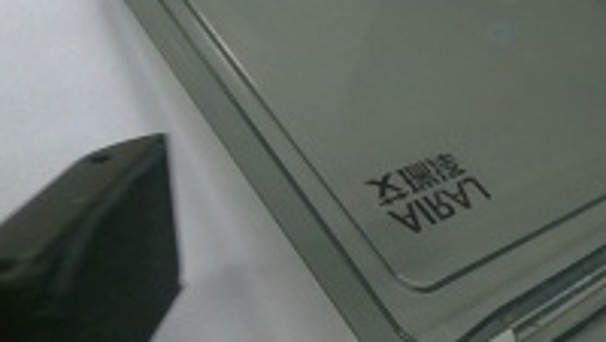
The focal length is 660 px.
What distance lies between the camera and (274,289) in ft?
0.442

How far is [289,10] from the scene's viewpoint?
183 millimetres

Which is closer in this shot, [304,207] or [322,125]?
[304,207]

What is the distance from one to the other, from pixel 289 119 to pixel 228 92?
1.7 cm

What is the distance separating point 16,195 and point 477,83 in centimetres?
12.7

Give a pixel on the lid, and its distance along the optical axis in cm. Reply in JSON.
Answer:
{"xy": [468, 80], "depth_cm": 19.2}

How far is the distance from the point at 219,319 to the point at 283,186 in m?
0.031

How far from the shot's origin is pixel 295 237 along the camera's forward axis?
140 millimetres

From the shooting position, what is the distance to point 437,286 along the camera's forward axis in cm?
14.4

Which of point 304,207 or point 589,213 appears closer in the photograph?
point 304,207

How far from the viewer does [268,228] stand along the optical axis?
0.465 ft

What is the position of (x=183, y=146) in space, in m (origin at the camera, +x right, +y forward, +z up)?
(-0.025, 0.147, 0.005)

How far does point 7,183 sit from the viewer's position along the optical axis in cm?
13.0

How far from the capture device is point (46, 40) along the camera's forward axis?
0.151 metres

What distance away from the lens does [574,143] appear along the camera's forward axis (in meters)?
0.189

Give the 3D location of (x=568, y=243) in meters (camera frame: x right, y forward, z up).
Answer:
(0.068, 0.162, -0.019)

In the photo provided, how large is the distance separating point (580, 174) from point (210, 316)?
0.114 m

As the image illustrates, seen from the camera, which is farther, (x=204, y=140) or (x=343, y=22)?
(x=343, y=22)
